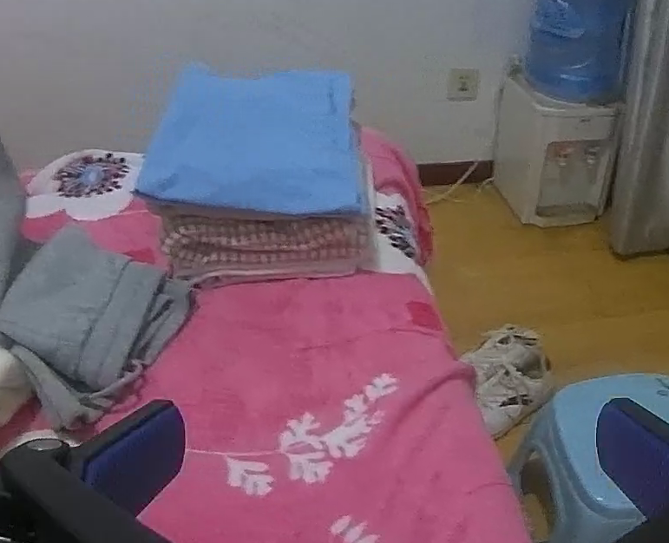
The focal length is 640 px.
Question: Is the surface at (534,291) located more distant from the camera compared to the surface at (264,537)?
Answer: yes

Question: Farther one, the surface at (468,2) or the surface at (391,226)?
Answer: surface at (468,2)

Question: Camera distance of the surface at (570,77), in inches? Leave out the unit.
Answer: 53.7

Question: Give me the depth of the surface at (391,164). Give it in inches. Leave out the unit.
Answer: 34.1

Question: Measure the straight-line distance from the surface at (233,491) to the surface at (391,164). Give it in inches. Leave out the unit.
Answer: 21.0

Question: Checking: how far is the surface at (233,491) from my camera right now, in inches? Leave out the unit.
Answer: 18.2

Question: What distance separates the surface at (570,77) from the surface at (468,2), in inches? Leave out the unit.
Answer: 12.0

